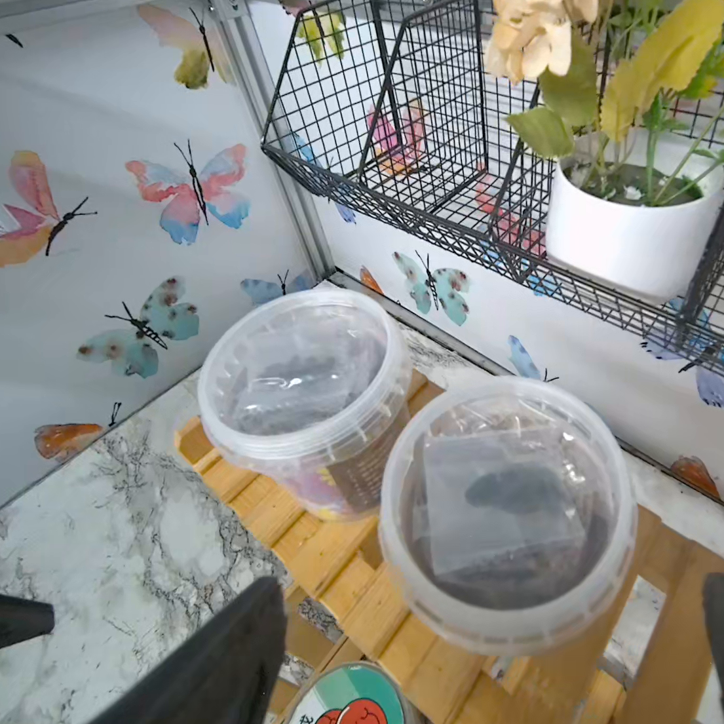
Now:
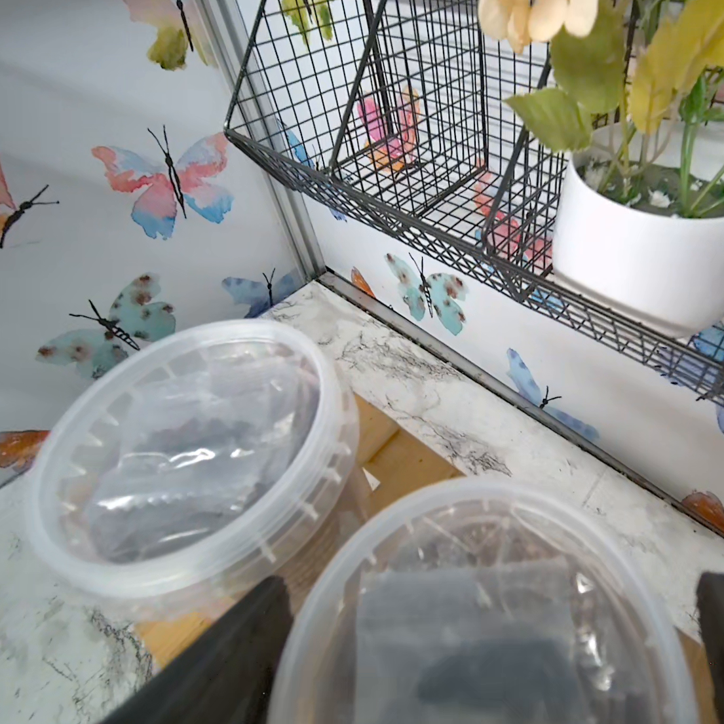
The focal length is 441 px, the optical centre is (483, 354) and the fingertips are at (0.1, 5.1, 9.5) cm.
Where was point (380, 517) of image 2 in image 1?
[432, 404]
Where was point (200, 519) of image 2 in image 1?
[314, 415]
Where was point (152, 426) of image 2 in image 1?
[267, 362]
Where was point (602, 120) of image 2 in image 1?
[582, 130]
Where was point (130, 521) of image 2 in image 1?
[265, 418]
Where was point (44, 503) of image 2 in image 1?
[206, 408]
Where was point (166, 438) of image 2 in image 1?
[278, 368]
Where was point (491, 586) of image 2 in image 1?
[508, 441]
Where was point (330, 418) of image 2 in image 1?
[395, 353]
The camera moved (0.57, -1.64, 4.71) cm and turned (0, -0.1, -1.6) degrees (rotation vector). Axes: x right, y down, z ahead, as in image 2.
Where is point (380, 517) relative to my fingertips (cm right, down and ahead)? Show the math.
In image 1: (432, 404)
Lens distortion: small
Corrected for the turn = (432, 404) rotated by (0, 0.1, 1.6) degrees = (431, 403)
Parallax in y = 403 - 517 = -114 px
Pixels from centre = 403 - 354 = 49 px
Depth = (focal length * move down - pixels from centre * move ahead) / parallax = (441 * (-1.64) - 49 * 4.71) / (-114) = (-723.24 - 230.79) / (-114) = -954.03 / (-114) = 8.4 cm
Right of the camera: about -2.0 cm
Down from the camera: about 2.9 cm
From the fingertips = (right, down, depth) - fingertips = (-2.0, 2.9, 8.4) - (0.1, 5.1, 9.5) = (-2.1, -2.2, -1.1) cm
If I closed now, would that point be between the fingertips? no
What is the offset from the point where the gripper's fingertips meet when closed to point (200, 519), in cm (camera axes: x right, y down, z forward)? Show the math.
In image 1: (314, 415)
Lens distortion: small
Corrected for the turn = (314, 415) rotated by (0, 0.1, 1.6) degrees = (313, 410)
Parallax in x = 313 - 200 = 113 px
Pixels from centre = 313 - 483 = -170 px
Depth = (focal length * move right - pixels from centre * move ahead) / parallax = (441 * 0.57 - (-170) * 4.71) / 113 = (251.37 - (-800.7)) / 113 = 1052.07 / 113 = 9.3 cm
Right of the camera: about -6.0 cm
Down from the camera: about 3.3 cm
From the fingertips = (right, down, depth) - fingertips = (-6.0, 3.3, 9.3) - (0.1, 5.1, 9.5) = (-6.1, -1.8, -0.2) cm
If I closed now, would that point be between the fingertips? no
